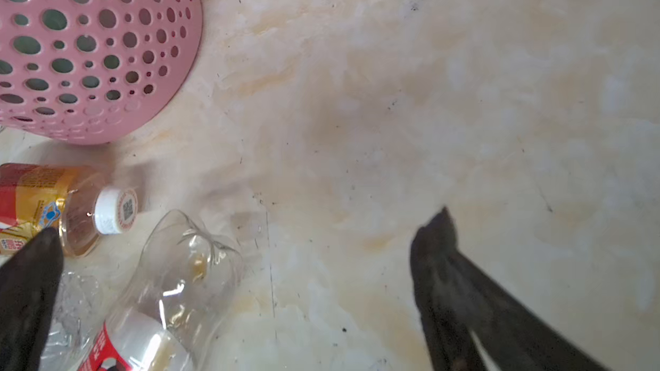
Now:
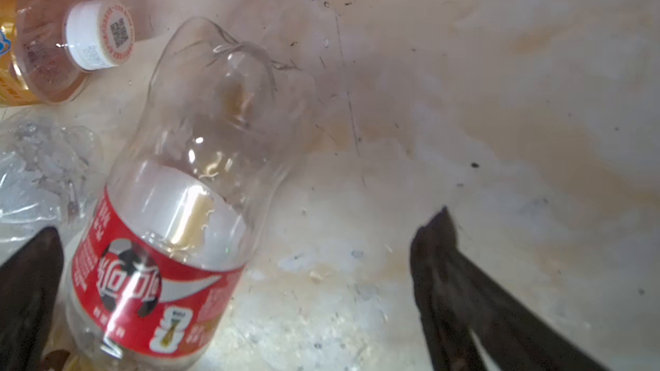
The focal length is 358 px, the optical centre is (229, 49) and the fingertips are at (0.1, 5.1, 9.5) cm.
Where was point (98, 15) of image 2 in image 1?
[117, 198]
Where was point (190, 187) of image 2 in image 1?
[159, 332]
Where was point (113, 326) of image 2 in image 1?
out of view
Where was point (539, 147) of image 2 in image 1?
[382, 319]
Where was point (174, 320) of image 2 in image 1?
out of view
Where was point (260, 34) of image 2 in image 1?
[218, 217]
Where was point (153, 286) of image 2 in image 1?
out of view
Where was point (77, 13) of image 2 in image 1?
[104, 195]
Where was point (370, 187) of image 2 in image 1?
[280, 342]
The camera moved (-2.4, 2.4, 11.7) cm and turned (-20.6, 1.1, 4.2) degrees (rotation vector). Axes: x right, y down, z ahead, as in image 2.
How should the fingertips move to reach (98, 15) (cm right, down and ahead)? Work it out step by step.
Match in image 1: (117, 198)
Lens distortion: small, but non-square pixels can throw off triangulation
Depth by eye ~ 16.3 cm
Right of the camera ~ -6.0 cm
Down from the camera ~ -1.4 cm
Offset = (right, down, depth) - fingertips = (-6.0, -1.4, 16.3) - (0.1, 5.1, 9.5) = (-6.1, -6.5, 6.8) cm
Is that point where the fingertips would close? no
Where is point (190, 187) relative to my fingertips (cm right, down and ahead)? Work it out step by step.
Match in image 1: (159, 332)
Lens distortion: small, but non-square pixels can throw off triangulation
Depth by eye ~ 12.5 cm
Right of the camera ~ -1.4 cm
Down from the camera ~ 4.5 cm
Offset = (right, down, depth) - fingertips = (-1.4, 4.5, 12.5) - (0.1, 5.1, 9.5) = (-1.5, -0.6, 3.0) cm
Is that point where the fingertips would close? no
